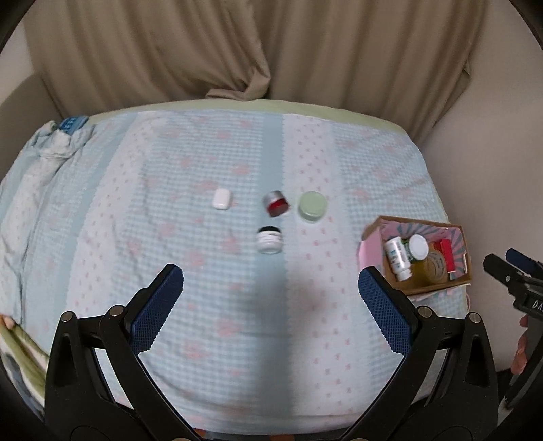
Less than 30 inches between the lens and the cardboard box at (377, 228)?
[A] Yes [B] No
[A] Yes
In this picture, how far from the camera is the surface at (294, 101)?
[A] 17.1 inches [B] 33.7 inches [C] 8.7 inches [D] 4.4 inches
[B] 33.7 inches
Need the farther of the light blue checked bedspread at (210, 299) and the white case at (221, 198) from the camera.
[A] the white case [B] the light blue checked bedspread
[A] the white case
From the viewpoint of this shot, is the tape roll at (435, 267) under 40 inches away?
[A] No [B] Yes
[B] Yes
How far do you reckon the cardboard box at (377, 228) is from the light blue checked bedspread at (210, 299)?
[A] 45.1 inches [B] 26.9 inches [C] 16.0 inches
[C] 16.0 inches
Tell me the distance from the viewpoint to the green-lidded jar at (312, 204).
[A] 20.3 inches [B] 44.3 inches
[A] 20.3 inches
